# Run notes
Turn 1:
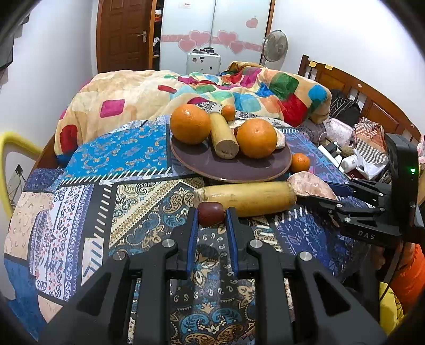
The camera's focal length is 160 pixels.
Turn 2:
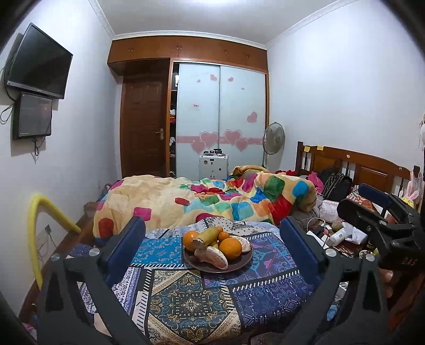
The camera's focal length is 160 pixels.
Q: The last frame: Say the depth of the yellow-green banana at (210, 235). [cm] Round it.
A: Measured from the camera, the yellow-green banana at (210, 235) is 42 centimetres away.
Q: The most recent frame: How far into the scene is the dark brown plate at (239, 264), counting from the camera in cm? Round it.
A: The dark brown plate at (239, 264) has a depth from the camera of 37 centimetres.
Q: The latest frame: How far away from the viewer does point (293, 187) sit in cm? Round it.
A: Seen from the camera, point (293, 187) lies at a depth of 80 centimetres.
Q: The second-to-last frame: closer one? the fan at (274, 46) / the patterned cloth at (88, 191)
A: Of the fan at (274, 46) and the patterned cloth at (88, 191), the lower depth value goes to the patterned cloth.
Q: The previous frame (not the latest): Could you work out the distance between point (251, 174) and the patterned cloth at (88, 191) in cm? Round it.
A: The vector from point (251, 174) to the patterned cloth at (88, 191) has a length of 23 centimetres.
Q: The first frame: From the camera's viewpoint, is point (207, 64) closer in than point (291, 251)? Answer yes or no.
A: no
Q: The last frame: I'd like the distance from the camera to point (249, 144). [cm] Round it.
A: The camera is separated from point (249, 144) by 243 centimetres.
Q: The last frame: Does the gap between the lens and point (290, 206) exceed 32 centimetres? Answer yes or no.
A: yes
